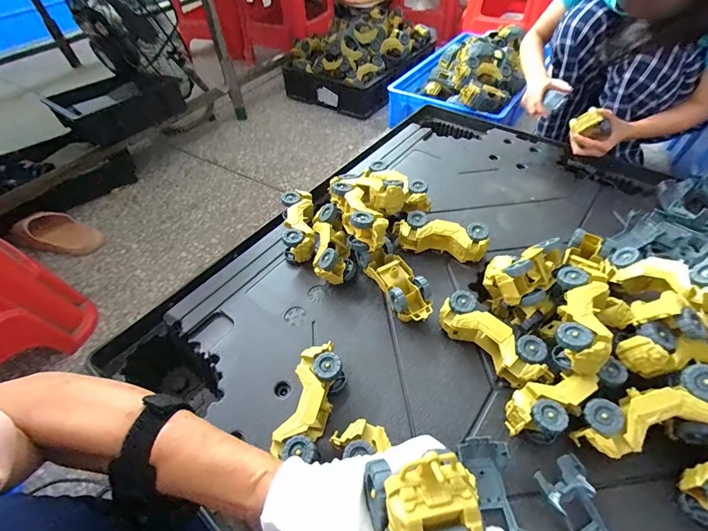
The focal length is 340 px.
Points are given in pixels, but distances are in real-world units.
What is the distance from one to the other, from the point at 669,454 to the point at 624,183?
64.1 centimetres

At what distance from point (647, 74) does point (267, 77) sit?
1.368 metres

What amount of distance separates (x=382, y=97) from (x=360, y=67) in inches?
5.03

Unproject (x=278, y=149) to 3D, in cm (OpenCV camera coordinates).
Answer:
(-26.3, -40.4, 119.9)

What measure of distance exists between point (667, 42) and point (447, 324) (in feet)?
2.201

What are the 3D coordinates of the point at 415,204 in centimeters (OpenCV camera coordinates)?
(12.3, -12.3, 69.3)

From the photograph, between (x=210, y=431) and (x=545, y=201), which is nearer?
(x=210, y=431)

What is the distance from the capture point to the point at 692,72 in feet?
2.230

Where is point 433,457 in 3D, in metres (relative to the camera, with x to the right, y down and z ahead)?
(0.047, 0.114, 0.204)

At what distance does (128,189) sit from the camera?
3.692ft

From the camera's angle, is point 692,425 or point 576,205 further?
point 576,205

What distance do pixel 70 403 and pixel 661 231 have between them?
0.873 metres

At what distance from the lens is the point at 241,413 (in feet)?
1.646

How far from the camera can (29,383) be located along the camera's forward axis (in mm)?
277

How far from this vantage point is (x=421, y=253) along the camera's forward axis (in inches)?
26.22

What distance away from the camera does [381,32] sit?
1.264 metres

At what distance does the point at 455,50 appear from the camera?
1208 mm

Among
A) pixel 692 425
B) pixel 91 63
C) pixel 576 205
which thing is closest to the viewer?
pixel 692 425

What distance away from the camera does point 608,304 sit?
522 mm

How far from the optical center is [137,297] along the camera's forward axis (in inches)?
32.38

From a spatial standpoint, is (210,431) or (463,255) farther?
(463,255)

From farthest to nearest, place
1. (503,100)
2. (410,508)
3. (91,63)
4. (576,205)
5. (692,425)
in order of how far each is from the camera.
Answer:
(91,63) > (503,100) > (576,205) > (692,425) > (410,508)

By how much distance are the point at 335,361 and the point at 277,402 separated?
119mm
